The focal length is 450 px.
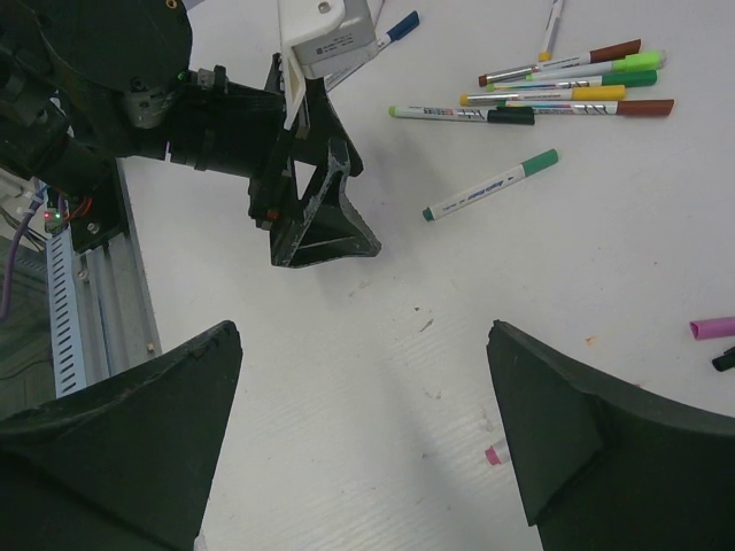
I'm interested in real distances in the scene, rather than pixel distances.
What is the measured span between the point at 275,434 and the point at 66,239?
38.4 centimetres

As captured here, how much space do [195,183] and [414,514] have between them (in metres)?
0.405

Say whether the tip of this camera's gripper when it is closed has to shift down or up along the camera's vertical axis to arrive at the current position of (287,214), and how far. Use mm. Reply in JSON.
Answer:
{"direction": "up", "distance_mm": 59}

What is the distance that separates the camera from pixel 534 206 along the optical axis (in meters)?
0.371

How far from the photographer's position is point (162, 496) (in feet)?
0.304

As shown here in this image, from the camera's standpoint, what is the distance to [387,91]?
1.546ft

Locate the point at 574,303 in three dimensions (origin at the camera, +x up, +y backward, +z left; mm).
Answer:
(-19, -331, -153)

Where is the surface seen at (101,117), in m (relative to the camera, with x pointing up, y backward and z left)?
(0.077, -0.212, 0.128)

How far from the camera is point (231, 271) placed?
43.9 cm

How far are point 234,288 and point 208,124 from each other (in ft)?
0.662

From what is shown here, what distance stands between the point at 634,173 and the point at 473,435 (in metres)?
0.243

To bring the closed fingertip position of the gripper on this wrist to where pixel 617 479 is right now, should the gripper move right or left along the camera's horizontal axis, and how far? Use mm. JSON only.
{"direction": "right", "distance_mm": 42}

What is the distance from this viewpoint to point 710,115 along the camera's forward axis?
1.169 feet

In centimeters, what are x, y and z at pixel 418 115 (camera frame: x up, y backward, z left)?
(16.0, -43.6, -4.8)

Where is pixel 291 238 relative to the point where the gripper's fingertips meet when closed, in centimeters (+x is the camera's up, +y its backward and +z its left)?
(4.3, -13.4, 4.8)

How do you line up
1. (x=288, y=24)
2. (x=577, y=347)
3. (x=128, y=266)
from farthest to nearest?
(x=128, y=266)
(x=577, y=347)
(x=288, y=24)

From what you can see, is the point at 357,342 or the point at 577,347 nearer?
the point at 577,347

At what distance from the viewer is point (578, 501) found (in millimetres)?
87

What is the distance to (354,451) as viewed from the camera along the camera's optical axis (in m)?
0.337

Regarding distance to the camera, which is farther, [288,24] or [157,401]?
[288,24]

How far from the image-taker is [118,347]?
1.468ft

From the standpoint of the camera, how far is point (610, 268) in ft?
1.093

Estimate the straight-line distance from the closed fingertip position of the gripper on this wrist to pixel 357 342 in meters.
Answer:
0.224

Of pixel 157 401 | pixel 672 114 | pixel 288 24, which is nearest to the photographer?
pixel 157 401

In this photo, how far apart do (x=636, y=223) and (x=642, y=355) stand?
0.103 metres

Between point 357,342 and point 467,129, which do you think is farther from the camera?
point 467,129

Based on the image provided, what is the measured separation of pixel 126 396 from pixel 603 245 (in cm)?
34.5
